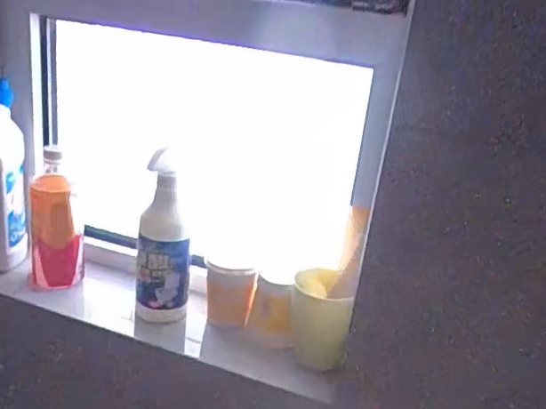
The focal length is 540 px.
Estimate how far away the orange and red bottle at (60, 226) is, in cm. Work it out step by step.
Opposite edges: (54, 145), (58, 288)
Actual span ≈ 16.4 cm
Span in the image = √((58 - 54)² + (288 - 145)²) = 143 px
Distance from the camera = focal length · actual span / span in the image = 540 · 16.4 / 143 = 61.9 cm
